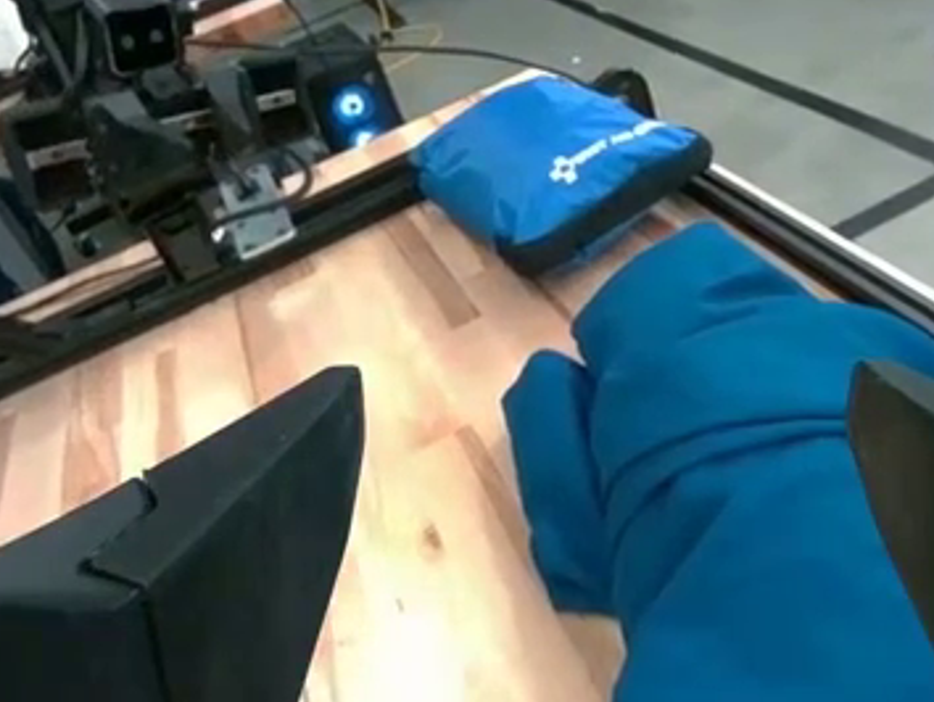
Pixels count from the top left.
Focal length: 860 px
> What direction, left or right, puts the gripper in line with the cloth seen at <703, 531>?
right
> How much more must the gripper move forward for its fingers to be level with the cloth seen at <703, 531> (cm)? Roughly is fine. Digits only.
18
